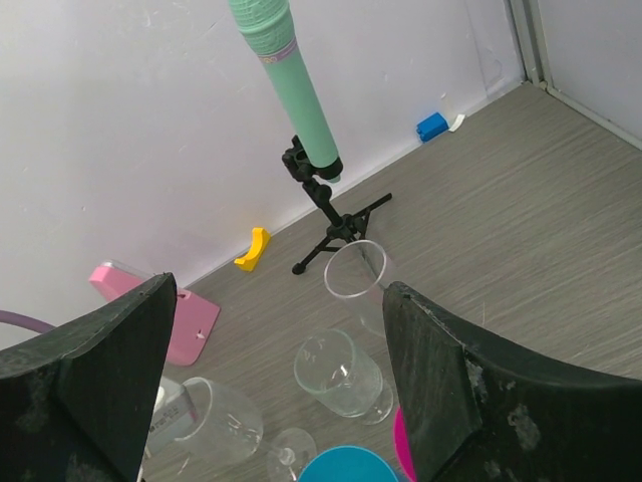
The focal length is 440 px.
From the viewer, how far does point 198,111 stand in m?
0.623

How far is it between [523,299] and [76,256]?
69.5cm

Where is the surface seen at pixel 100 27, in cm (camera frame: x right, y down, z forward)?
(-27.9, -27.0, 52.4)

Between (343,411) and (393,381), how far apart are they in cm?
8.8

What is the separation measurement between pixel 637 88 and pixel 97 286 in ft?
2.357

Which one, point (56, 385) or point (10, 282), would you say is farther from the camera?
point (10, 282)

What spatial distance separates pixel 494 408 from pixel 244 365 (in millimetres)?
585

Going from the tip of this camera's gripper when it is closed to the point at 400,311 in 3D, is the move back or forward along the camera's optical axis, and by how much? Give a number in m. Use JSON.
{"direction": "back", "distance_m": 0.018}

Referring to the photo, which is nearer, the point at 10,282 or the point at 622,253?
the point at 622,253

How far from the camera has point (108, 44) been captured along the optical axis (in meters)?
0.538

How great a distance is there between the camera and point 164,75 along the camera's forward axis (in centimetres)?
57.9

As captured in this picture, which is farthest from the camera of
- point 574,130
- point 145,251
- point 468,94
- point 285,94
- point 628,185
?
point 145,251

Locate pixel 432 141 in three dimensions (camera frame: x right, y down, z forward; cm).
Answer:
(17.5, -15.8, 70.4)

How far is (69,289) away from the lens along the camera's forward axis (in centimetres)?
77.2

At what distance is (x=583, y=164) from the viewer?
549 millimetres

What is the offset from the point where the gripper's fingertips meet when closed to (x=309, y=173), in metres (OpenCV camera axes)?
(0.002, -0.091, 0.327)

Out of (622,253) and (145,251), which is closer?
(622,253)

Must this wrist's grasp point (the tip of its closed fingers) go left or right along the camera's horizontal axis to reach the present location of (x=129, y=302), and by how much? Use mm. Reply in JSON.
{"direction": "left", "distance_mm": 36}

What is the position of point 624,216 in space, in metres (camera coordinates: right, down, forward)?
(0.322, -0.026, 0.486)

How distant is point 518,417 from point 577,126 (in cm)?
62.6

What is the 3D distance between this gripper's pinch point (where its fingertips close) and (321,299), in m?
0.479

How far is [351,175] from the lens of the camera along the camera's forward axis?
0.753 m

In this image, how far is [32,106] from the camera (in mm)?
562

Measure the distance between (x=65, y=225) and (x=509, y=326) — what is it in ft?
2.198

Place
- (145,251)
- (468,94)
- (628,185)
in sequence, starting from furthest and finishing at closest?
(145,251)
(468,94)
(628,185)

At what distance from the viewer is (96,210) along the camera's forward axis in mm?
684

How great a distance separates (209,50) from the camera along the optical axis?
1.883ft
